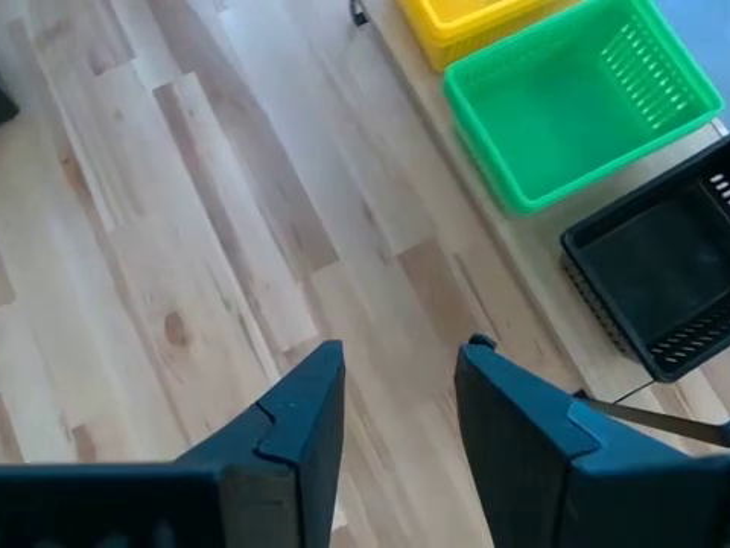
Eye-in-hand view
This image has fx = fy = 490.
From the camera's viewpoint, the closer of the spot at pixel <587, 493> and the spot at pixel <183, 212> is the spot at pixel <587, 493>.
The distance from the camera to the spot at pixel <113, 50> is 0.474 meters.
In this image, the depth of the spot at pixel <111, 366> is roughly 0.413 meters.
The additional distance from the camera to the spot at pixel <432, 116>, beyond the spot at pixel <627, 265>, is 0.062 meters.
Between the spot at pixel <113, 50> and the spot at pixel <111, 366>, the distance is 0.305 meters.
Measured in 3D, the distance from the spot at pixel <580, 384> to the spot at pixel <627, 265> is 0.101 meters.
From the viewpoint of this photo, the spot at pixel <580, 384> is 0.399 meters away.
